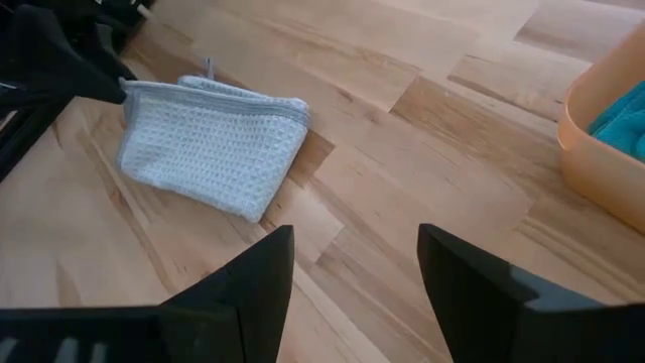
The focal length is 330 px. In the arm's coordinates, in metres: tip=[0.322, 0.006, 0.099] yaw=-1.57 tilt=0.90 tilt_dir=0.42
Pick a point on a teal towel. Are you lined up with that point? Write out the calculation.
Teal towel: at (617, 127)
Spot straight below the gripper: (427, 282)
Error right in the picture: about 0.099 m
Error up in the picture: about 0.055 m
Picture right, in the arm's axes = (cos(yaw), sin(yaw)) = (cos(-1.57), sin(-1.57)) = (0.001, -1.000)
Picture up, in the arm's axes = (-sin(yaw), cos(yaw)) = (1.000, 0.001)
Move = error right * picture right + error up * picture up = 0.099 * (0.001, -1.000) + 0.055 * (1.000, 0.001) = (0.055, -0.099) m
New position = tip + move = (0.322, 0.006) + (0.055, -0.099) = (0.377, -0.093) m
Length of the move = sqrt(0.055^2 + (-0.099)^2) = 0.113 m
Lined up (within 0.02 m)? 0.113 >= 0.02, so no
